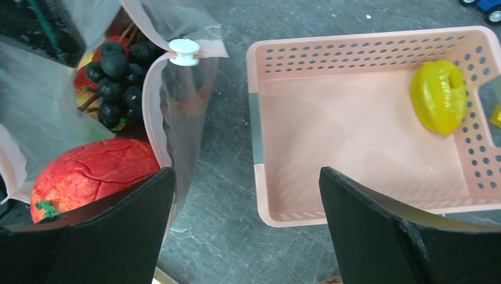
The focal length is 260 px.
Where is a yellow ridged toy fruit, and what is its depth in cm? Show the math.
Location: (437, 85)
Endpoints: (435, 62), (441, 134)
Size in pixels = sqrt((441 - 435)**2 + (134 - 62)**2) = 72 px
Actual size ~ 9.4 cm
Depth = focal length * actual size / size in pixels = 260 * 9.4 / 72 = 33.9 cm
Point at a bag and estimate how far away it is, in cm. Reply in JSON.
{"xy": [44, 127], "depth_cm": 36.5}
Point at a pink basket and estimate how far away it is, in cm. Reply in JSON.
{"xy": [334, 119], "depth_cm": 36.0}
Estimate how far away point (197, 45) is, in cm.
13.9
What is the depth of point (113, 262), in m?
0.08
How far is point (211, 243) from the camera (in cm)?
32.7
